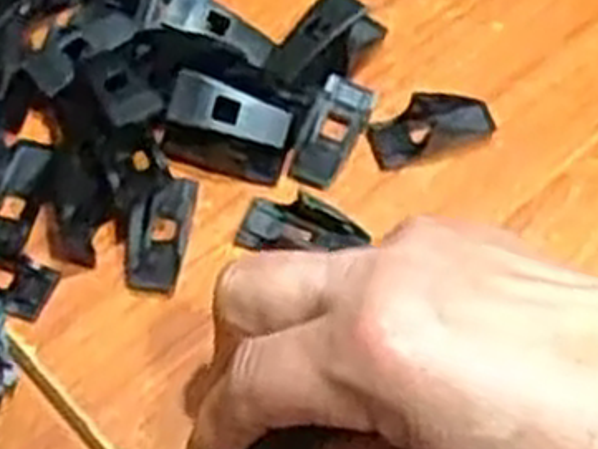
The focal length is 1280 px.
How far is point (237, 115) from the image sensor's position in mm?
424

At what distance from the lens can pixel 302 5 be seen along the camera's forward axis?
47.1cm

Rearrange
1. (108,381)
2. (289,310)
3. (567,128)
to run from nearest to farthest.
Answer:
(289,310) → (108,381) → (567,128)

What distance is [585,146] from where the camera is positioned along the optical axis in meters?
0.435

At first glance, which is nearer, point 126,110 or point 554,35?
point 126,110

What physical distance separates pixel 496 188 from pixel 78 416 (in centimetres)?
15.4

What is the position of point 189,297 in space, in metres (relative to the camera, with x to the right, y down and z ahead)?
(-0.034, 0.023, 0.406)

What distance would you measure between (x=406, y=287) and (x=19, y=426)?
13.7cm

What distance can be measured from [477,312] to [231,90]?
0.474 feet

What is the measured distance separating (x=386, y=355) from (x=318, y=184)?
131 mm

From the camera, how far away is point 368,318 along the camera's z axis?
0.306m

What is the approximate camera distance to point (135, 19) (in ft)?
1.479

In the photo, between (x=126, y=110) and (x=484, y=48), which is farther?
(x=484, y=48)

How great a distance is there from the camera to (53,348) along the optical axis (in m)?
0.397

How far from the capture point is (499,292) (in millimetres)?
315

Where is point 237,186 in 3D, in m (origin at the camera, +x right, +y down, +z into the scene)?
(-0.020, -0.013, 0.426)

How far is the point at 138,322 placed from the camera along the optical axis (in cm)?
40.1

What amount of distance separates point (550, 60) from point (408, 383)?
7.51 inches

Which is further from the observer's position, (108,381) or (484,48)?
(484,48)

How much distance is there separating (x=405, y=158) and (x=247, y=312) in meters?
0.111

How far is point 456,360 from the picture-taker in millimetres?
302

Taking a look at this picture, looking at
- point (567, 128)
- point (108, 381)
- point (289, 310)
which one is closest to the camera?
point (289, 310)

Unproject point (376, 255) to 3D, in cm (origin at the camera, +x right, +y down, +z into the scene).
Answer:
(1.9, 0.8, 31.7)
